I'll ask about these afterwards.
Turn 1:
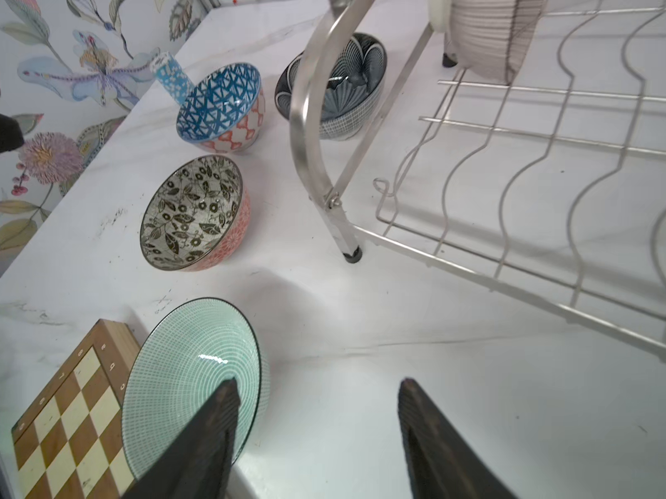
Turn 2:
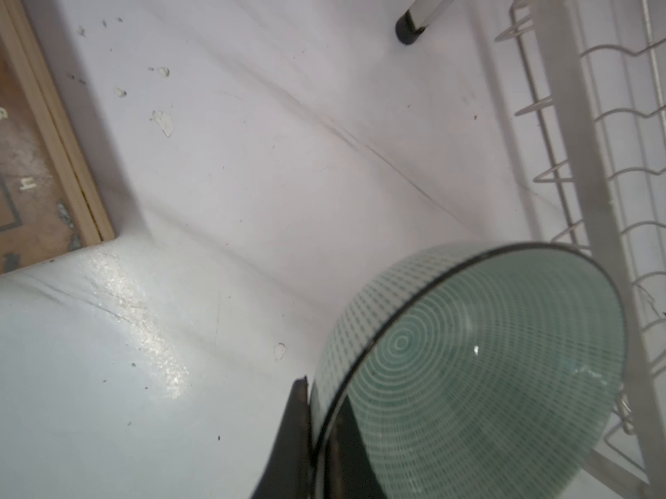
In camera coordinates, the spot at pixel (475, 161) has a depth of 0.204 meters.
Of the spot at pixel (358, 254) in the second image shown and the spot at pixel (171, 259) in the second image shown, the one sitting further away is the spot at pixel (358, 254) in the second image shown.
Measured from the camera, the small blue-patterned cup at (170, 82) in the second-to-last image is 0.392 meters away.
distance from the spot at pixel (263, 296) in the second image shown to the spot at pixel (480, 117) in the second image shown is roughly 0.189 meters
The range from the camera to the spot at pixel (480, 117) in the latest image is 0.201 meters.
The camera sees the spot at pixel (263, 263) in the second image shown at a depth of 0.165 meters.
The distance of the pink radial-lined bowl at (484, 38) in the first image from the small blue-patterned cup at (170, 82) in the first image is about 0.420 meters.
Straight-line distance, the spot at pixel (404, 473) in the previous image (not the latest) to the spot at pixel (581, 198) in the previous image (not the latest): 0.217 meters.
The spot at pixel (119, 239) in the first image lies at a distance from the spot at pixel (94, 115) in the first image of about 0.323 meters.
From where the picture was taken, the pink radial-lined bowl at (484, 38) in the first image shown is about 0.168 meters away.
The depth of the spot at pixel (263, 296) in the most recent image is 0.167 meters.
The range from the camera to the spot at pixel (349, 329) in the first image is 0.229 meters.
